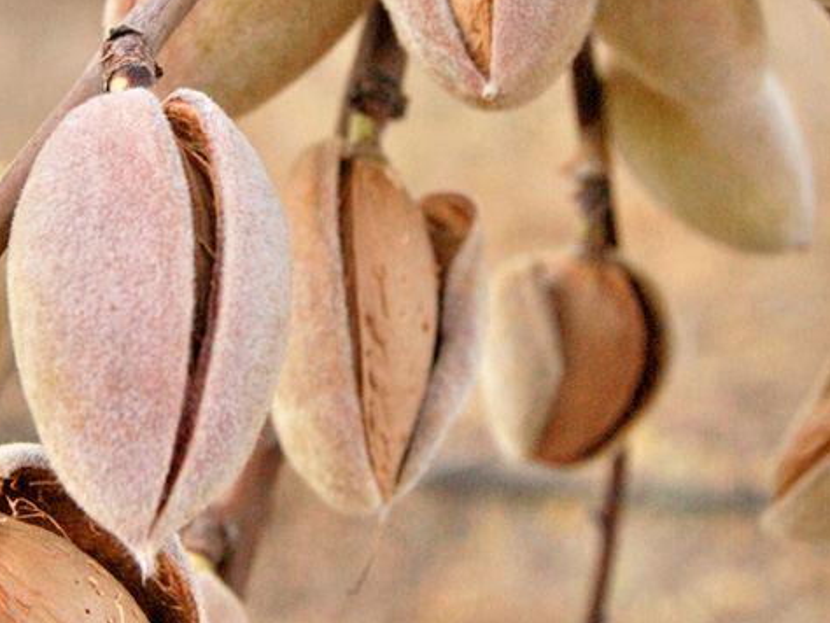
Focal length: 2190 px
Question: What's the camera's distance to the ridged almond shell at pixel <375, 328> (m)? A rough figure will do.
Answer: About 0.23 meters.

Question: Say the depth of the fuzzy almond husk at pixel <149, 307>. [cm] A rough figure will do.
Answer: 18 centimeters, roughly.

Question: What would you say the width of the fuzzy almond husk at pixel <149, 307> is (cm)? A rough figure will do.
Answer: I'd put it at 2 centimeters.

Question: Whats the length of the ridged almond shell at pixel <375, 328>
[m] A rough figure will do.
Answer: About 0.04 meters, I think.

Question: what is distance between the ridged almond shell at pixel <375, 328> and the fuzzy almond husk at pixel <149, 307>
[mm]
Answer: Somewhere around 52 millimeters.

